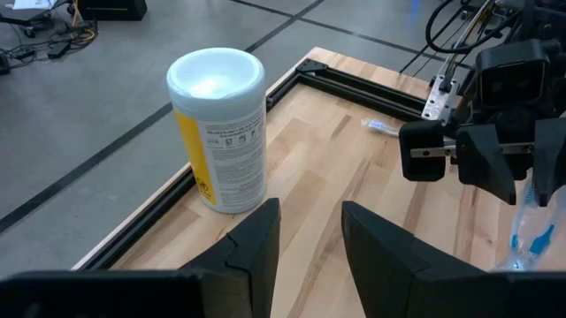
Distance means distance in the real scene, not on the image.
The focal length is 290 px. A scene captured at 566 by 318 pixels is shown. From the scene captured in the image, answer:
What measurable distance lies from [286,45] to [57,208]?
199.9 centimetres

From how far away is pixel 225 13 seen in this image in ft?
9.373

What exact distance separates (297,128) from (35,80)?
2.417 meters

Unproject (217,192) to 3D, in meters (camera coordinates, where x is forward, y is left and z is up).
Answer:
(0.390, 0.092, -0.042)

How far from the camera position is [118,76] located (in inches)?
83.28

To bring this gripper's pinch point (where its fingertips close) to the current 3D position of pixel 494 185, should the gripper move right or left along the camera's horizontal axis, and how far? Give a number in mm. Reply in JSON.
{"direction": "right", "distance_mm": 150}

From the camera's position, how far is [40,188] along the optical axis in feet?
4.802

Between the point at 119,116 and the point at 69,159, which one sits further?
the point at 119,116

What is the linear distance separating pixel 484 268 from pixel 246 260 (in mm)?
454

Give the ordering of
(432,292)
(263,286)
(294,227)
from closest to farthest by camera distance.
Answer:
(432,292)
(263,286)
(294,227)

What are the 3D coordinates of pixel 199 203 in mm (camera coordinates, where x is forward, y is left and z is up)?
(444, 133, -65)

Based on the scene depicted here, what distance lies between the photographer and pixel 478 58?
10.02 inches

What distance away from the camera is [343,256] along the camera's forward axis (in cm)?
39.7

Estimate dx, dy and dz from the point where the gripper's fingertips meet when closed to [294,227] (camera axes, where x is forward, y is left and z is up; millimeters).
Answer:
(314, -4, -78)

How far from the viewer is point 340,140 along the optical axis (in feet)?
1.804

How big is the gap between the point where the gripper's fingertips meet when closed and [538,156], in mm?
207

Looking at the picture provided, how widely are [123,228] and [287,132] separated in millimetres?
318

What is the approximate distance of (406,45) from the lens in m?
2.554

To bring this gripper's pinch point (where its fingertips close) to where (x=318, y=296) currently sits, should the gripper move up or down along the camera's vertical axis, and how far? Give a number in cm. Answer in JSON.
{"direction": "down", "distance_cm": 15.2}

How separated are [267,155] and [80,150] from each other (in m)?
1.605

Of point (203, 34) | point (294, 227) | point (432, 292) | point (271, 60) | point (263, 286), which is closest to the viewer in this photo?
point (432, 292)

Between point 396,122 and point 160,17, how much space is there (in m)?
2.935

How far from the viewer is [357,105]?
623 mm

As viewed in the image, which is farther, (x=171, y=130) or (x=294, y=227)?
(x=171, y=130)

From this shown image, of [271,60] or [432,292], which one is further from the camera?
[271,60]

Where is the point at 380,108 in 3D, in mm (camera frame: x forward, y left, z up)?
(605, -201, 113)

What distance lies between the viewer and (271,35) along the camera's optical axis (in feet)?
8.476
